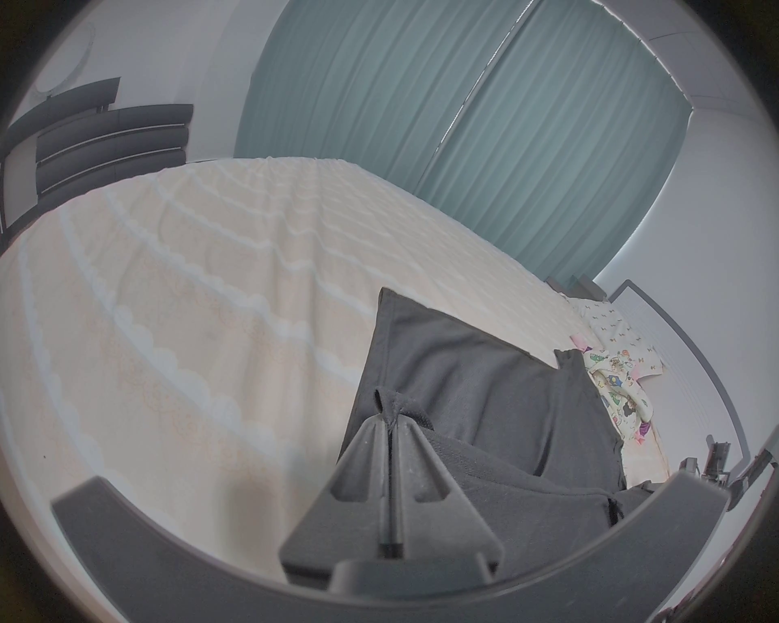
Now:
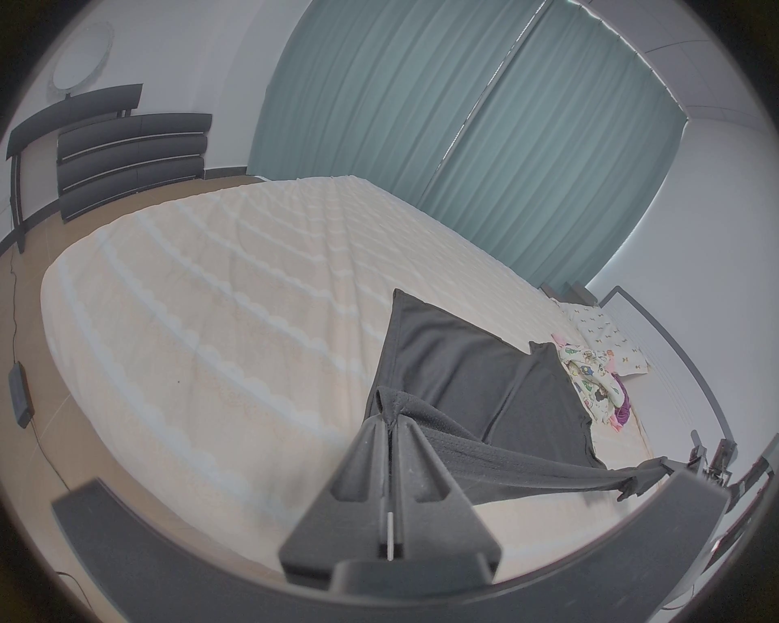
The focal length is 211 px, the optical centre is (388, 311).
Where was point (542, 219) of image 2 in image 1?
[549, 208]
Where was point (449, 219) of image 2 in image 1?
[449, 207]
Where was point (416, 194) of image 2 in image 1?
[412, 181]
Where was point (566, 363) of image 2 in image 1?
[592, 372]
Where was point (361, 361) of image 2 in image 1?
[309, 437]
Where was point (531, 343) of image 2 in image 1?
[556, 352]
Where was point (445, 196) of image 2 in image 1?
[444, 183]
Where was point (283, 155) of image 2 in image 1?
[269, 144]
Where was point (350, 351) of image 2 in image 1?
[288, 416]
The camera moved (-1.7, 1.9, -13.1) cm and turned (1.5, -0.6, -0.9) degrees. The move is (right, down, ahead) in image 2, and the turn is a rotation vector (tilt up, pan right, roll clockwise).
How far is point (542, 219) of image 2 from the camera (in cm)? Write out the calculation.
In image 1: (549, 208)
Lens distortion: too large to triangulate
Depth ~ 132.6 cm
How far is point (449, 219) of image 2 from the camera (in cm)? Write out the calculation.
In image 1: (449, 207)
Lens distortion: too large to triangulate
Depth ~ 152.2 cm
